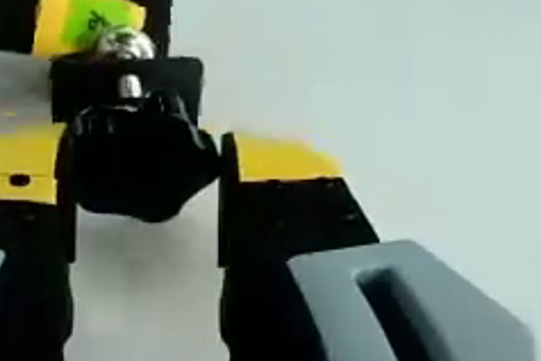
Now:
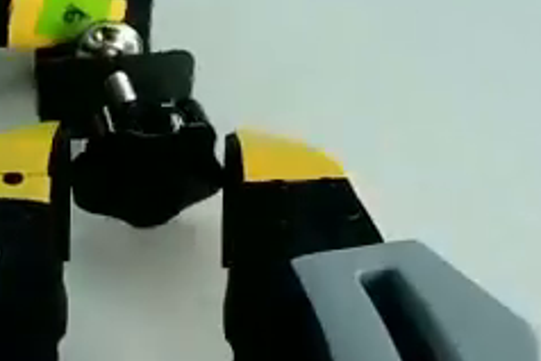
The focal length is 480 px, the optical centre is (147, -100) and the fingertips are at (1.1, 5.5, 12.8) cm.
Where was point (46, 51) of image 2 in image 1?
[67, 57]
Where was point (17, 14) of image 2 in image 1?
[43, 22]
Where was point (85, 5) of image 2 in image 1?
[106, 13]
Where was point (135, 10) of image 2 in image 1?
[154, 18]
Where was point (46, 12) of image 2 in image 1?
[71, 19]
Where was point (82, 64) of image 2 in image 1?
[98, 68]
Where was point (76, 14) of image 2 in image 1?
[98, 22]
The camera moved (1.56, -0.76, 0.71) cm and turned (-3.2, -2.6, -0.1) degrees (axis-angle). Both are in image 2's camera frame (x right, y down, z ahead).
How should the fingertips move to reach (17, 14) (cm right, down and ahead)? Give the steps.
Same point in image 1: (43, 22)
Lens distortion: small
Without the rotation = (43, 22) rotated by (3.2, 2.6, 0.1) degrees = (67, -7)
Parallax in x = 67 − 17 = 50 px
Pixels from centre = 67 − 147 = -80 px
Depth = (focal length × move right − pixels from centre × move ahead) ÷ parallax = (480 × 1.56 − (-80) × 0.71) ÷ 50 = (748.8 − (-56.8)) ÷ 50 = 805.6 ÷ 50 = 16.1 cm
Right of the camera ≈ -4.6 cm
Down from the camera ≈ 4.0 cm
From the fingertips = (right, down, depth) − fingertips = (-4.6, 4.0, 16.1) − (1.1, 5.5, 12.8) = (-5.7, -1.5, 3.3) cm
Is that point where the fingertips would close? no
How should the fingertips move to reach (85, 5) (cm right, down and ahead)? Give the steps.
Same point in image 1: (106, 13)
Lens distortion: small
Without the rotation = (106, 13) rotated by (3.2, 2.6, 0.1) degrees = (128, -15)
Parallax in x = 128 − 85 = 43 px
Pixels from centre = 128 − 147 = -19 px
Depth = (focal length × move right − pixels from centre × move ahead) ÷ parallax = (480 × 1.56 − (-19) × 0.71) ÷ 43 = (748.8 − (-13.49)) ÷ 43 = 762.29 ÷ 43 = 17.7 cm
Right of the camera = (x − centre x) × depth ÷ focal length = (85 − 147) × 17.7 ÷ 480 = -2.3 cm
Down from the camera = (y − centre y) × depth ÷ focal length = (5 − (-100)) × 17.7 ÷ 480 = 3.9 cm
From the fingertips = (right, down, depth) − fingertips = (-2.3, 3.9, 17.7) − (1.1, 5.5, 12.8) = (-3.4, -1.6, 4.9) cm
Is that point where the fingertips would close? no
